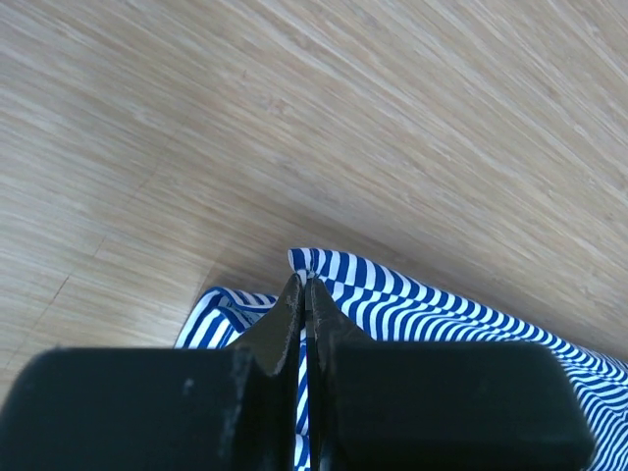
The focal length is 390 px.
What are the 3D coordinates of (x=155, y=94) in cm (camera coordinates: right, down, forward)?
(-7.4, -6.6, 17.7)

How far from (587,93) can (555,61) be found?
3.5 centimetres

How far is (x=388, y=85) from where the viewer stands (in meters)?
0.209

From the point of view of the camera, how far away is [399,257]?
9.33 inches

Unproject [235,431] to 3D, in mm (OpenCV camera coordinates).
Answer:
(-8, 20, 39)

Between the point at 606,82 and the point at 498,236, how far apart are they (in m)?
0.125

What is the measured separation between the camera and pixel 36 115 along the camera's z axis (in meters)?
0.165

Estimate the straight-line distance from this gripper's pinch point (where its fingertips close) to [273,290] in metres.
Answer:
0.072

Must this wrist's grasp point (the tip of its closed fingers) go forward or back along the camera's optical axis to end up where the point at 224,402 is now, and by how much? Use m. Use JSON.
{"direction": "back", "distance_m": 0.115}

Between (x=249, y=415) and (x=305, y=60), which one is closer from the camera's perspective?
(x=249, y=415)

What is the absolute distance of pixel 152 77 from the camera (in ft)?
0.573

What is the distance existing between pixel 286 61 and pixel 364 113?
0.162 feet

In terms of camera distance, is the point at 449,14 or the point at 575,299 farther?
the point at 575,299

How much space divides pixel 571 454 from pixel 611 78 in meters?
0.312

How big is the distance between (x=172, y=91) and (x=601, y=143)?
278 mm

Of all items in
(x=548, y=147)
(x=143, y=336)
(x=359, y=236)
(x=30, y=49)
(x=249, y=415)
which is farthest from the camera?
(x=548, y=147)

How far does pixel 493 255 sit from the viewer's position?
0.259 m

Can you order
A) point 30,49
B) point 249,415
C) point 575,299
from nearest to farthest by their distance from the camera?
point 249,415
point 30,49
point 575,299

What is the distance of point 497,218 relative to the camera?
25.2cm

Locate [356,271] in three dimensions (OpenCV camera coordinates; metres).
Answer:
(0.024, 0.019, 0.219)

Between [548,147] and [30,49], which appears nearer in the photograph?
[30,49]

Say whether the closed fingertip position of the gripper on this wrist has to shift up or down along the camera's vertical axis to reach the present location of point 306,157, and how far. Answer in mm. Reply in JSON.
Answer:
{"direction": "up", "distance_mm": 61}

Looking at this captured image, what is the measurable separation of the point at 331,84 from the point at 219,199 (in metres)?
0.083

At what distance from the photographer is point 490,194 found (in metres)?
0.246

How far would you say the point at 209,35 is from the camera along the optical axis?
178 mm

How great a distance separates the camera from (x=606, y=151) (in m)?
0.267

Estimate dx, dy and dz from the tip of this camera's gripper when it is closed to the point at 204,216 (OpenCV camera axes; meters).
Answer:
(-0.053, -0.029, 0.047)
